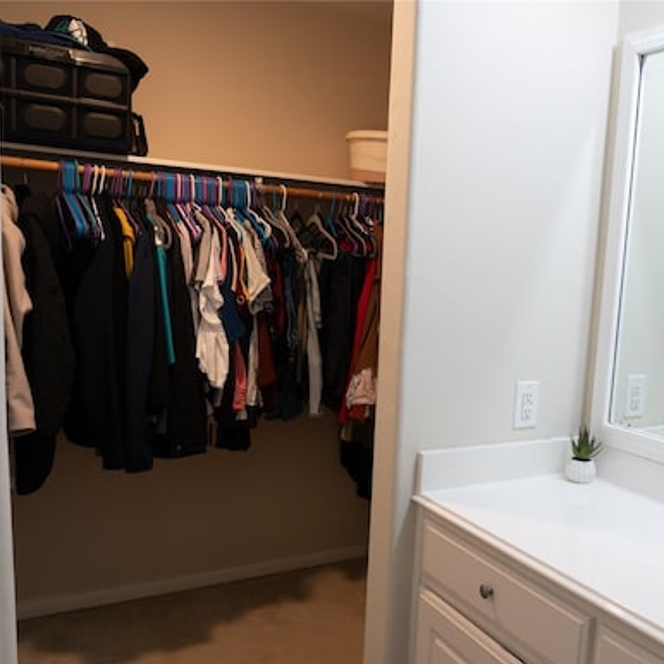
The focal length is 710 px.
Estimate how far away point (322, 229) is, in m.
2.758
